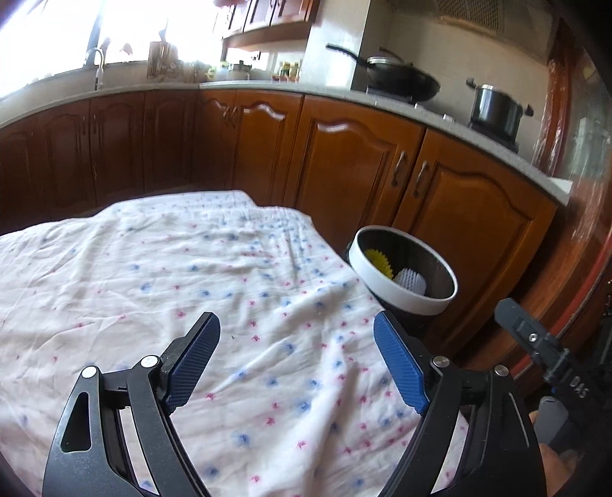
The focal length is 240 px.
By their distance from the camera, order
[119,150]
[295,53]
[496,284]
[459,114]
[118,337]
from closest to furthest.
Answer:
[118,337]
[496,284]
[459,114]
[119,150]
[295,53]

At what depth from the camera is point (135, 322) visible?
0.650ft

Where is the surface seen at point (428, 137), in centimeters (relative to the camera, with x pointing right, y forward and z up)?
(36.6, 51.6, 31.1)

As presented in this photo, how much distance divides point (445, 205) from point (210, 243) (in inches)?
23.51

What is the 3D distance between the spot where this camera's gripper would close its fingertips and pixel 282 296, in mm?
147

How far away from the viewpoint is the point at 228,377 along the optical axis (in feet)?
0.597

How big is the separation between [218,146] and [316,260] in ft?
3.641

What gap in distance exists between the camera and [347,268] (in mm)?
330

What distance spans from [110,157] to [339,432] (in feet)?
5.108

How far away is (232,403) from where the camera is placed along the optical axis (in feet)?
0.532

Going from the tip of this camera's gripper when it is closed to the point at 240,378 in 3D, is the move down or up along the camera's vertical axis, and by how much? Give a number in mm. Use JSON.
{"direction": "down", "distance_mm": 78}

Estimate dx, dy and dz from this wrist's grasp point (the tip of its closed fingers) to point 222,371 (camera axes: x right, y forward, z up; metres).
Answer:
(-0.064, 0.055, -0.072)

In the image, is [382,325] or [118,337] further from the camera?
[118,337]

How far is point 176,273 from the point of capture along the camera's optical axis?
10.61 inches

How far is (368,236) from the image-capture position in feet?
1.360

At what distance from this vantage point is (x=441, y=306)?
0.281m

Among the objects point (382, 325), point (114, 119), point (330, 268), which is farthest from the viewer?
point (114, 119)

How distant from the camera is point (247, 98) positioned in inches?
35.94

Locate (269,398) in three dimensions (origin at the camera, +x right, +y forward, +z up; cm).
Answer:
(-2.1, 17.3, -12.5)

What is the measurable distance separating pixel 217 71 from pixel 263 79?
36.8 cm

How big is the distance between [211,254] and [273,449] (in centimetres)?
25.3

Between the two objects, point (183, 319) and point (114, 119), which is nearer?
point (183, 319)

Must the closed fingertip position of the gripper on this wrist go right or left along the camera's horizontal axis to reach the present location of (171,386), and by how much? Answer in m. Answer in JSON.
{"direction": "left", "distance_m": 0.040}

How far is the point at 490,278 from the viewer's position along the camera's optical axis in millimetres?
506

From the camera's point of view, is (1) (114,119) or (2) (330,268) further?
(1) (114,119)

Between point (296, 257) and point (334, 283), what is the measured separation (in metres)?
0.075

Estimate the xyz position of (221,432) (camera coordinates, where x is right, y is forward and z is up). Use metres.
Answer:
(-0.058, 0.139, -0.142)
